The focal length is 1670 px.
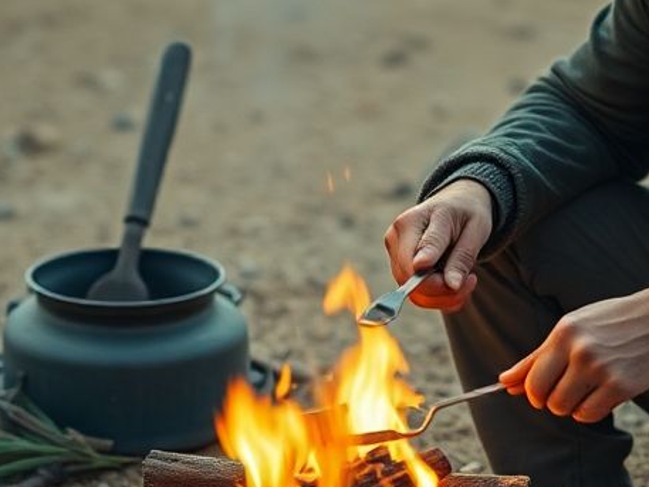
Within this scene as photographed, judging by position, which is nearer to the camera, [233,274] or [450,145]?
[233,274]

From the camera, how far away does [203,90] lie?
292 inches

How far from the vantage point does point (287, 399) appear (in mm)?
4264

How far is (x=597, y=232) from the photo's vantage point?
3.59m

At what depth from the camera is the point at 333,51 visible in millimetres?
7975

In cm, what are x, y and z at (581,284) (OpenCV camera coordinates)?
(55, 9, 356)

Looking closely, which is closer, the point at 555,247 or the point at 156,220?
the point at 555,247

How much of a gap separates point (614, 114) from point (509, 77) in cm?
389

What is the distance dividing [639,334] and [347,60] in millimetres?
5113

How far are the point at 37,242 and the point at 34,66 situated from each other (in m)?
2.16

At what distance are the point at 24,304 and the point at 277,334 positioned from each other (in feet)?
3.32

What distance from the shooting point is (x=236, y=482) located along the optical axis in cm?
338

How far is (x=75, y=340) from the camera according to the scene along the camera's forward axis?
4.06 meters

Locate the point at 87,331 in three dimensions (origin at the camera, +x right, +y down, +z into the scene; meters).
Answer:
(-0.58, 0.21, 4.07)

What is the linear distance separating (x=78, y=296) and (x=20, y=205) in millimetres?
1874

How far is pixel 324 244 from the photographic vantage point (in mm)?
5750

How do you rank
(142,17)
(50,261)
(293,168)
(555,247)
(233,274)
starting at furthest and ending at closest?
(142,17) > (293,168) > (233,274) > (50,261) > (555,247)

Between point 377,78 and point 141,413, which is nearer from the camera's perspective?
point 141,413

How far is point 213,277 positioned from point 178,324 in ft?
0.76

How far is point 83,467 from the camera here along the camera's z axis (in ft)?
13.3

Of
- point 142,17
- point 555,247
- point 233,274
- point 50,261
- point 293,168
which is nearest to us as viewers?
point 555,247

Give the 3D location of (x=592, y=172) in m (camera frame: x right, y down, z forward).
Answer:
(0.58, -0.15, 3.62)

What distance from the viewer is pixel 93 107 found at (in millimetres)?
7240
